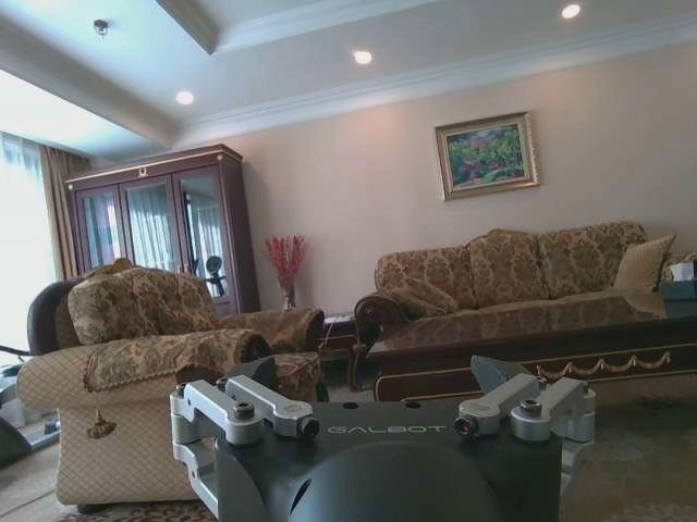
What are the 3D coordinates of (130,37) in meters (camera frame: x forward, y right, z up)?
(2.635, -1.364, 1.433)

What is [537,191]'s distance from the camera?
3494 mm

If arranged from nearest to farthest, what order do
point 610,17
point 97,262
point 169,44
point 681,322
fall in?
point 681,322 → point 169,44 → point 610,17 → point 97,262

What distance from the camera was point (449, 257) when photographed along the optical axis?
10.992ft

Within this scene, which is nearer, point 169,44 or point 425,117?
point 169,44

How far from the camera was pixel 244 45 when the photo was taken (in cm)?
288.7

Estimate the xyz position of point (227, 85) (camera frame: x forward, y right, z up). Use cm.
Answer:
(340.8, -98.3, 146.3)

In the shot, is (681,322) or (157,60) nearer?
(681,322)

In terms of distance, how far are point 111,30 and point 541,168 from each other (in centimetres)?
320.0

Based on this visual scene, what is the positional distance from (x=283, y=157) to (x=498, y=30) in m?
1.98

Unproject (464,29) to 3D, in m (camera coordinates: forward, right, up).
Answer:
(3.098, 0.832, 1.738)

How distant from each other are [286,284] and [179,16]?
6.683ft

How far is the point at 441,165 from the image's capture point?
3610mm

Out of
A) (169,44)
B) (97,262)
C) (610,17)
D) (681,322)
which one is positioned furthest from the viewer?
(97,262)

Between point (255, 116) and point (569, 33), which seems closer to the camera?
point (569, 33)

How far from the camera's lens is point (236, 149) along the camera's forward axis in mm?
3913

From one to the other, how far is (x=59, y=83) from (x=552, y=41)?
365.1 cm

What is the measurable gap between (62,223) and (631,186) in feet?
15.59

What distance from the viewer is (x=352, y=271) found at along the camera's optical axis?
3.74 metres

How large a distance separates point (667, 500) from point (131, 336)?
1.93 m

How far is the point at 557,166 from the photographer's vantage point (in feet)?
11.38

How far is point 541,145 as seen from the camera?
3.49m

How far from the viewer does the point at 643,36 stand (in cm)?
336.2
